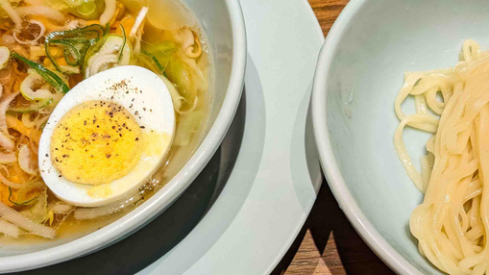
- Give your best guess for how wide the egg yolk at (x=96, y=143) is. [cm] Just the number.
= 3.3
- Before I pick it up, is the soft-boiled egg half at (x=107, y=137) wider than 7 centimetres? (yes/no)
= no
- Tell me the width of the egg white at (x=143, y=111) in the real world. [cm] Just the number.
= 4.3
- How much distance separates the camera from the egg white at (x=143, y=111) (cm)? Just the number.
= 20.2
- Taking depth into account, what's the distance between the egg white at (x=143, y=111) and the soft-boiled egg half at (x=107, y=137) (cm)? Just the number.
= 1.6
